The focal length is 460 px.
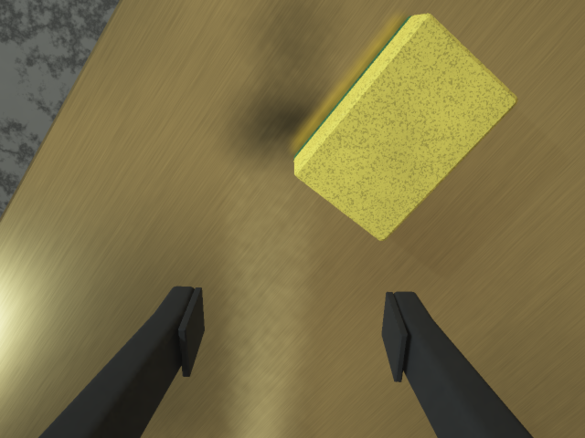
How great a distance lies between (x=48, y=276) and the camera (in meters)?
0.308

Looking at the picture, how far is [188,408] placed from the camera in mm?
352

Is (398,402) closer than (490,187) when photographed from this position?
No

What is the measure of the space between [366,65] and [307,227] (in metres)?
0.104

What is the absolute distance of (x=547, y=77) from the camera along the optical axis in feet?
0.855

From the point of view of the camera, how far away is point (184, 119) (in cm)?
26.9

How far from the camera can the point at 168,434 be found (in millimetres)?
362

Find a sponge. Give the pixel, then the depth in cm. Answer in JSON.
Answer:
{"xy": [402, 126], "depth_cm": 23.7}

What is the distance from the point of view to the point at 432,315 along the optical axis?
32.0 centimetres

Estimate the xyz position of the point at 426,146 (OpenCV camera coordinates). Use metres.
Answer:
(0.070, -0.038, 0.241)

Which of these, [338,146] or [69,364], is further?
[69,364]

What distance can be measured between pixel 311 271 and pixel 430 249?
0.263 feet

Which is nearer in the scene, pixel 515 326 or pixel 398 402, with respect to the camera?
pixel 515 326

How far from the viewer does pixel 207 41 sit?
25.3 cm

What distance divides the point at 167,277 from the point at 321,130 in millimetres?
145

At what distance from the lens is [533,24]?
25.0cm

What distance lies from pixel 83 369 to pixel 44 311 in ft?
0.175

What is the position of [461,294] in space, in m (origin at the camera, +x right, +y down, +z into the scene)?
(0.116, 0.052, 0.314)
